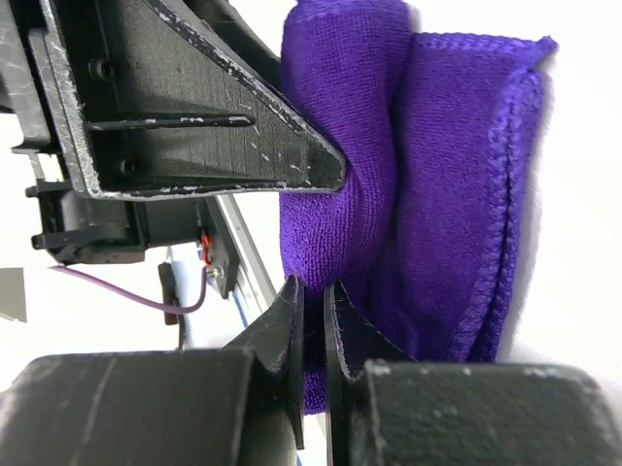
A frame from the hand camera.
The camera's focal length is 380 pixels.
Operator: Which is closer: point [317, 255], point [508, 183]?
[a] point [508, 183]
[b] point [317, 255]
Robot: a
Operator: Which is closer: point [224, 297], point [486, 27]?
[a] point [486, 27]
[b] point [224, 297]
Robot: a
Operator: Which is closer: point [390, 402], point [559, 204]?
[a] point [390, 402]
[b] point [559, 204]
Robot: a
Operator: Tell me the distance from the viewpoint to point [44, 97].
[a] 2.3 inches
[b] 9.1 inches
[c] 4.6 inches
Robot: c
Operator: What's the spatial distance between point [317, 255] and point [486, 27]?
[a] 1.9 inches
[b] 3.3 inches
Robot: b
